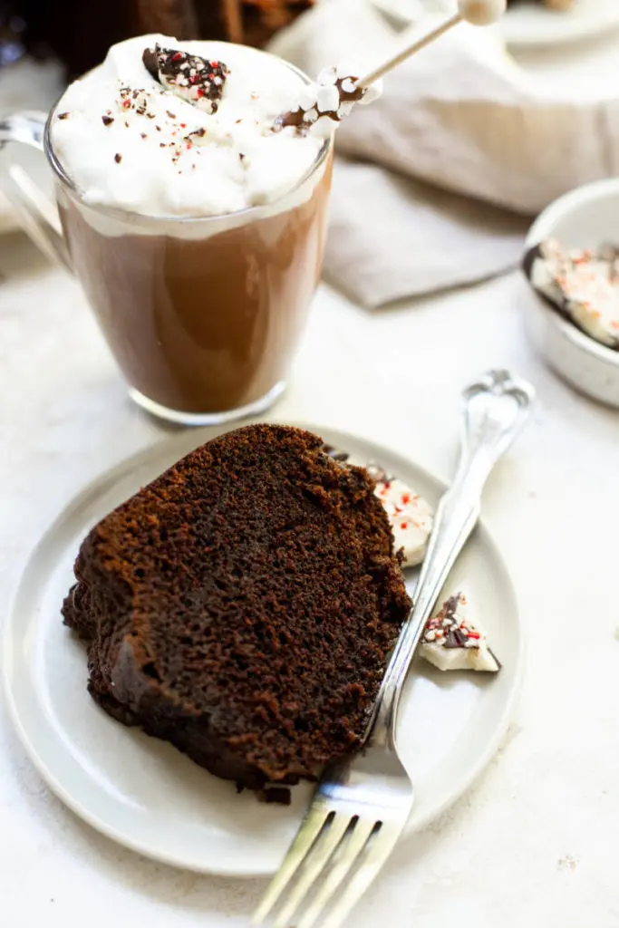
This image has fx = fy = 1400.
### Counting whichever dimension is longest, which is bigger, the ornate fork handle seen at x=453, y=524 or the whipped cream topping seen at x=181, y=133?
The ornate fork handle, I'd say.

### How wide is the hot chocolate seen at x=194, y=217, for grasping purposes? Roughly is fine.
I'd say 3 in.

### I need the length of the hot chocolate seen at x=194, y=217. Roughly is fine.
It's about 5 in long.

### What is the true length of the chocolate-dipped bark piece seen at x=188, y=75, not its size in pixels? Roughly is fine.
About 1 in.

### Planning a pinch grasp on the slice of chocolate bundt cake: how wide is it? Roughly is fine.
I'd say 4 in.

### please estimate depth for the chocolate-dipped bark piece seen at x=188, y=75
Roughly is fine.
About 17 in from the camera.

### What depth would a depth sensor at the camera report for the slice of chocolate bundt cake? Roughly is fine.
Its depth is about 16 in.

